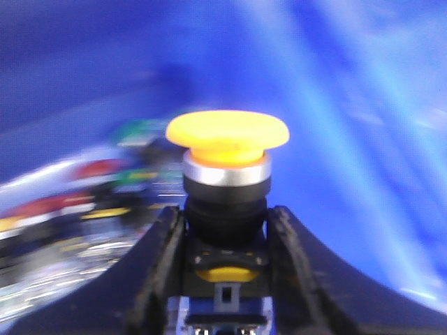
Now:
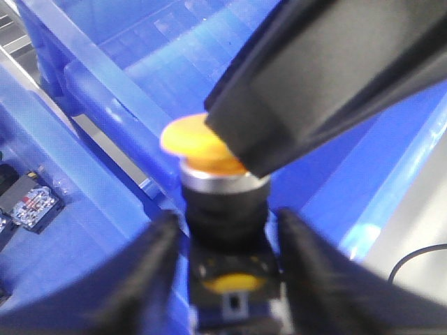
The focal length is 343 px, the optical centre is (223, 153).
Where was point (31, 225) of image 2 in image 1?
hidden
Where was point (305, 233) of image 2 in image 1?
on the gripper
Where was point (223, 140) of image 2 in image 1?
moved
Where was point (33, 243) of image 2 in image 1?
hidden
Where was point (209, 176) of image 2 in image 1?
moved
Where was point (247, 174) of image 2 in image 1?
moved
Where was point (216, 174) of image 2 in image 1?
moved
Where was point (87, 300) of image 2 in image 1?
on the gripper
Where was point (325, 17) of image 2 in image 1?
out of view
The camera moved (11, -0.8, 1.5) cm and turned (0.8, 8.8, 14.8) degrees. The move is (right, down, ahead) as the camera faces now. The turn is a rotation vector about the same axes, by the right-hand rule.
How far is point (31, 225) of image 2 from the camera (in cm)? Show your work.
In image 1: hidden, so can't triangulate
Depth ≈ 27.7 cm
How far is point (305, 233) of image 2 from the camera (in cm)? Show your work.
In image 1: it moves with the camera, so can't triangulate
Depth ≈ 10.3 cm
